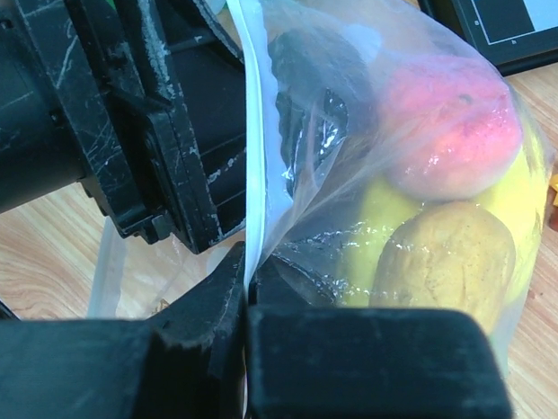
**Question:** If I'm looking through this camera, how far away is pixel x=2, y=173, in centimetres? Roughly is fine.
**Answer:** 10 centimetres

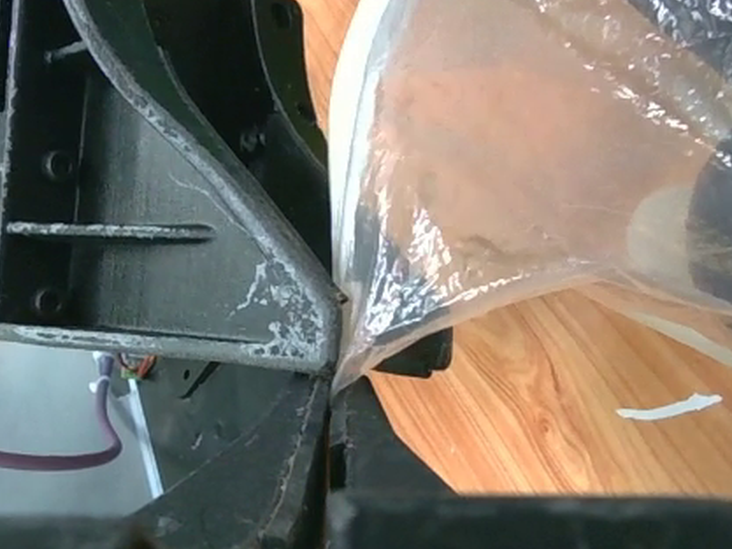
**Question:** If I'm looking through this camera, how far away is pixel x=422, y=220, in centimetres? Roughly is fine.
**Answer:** 14 centimetres

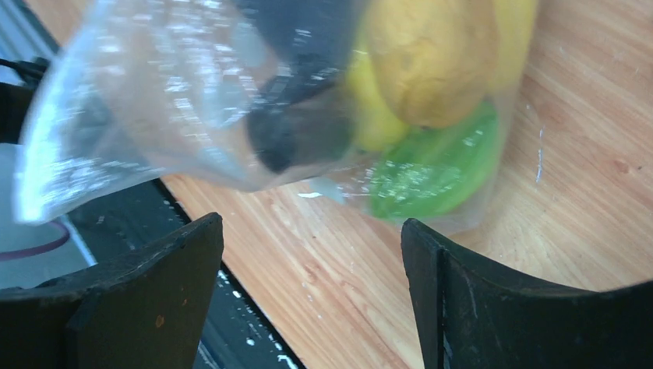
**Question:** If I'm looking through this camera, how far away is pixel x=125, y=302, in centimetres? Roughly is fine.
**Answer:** 8 centimetres

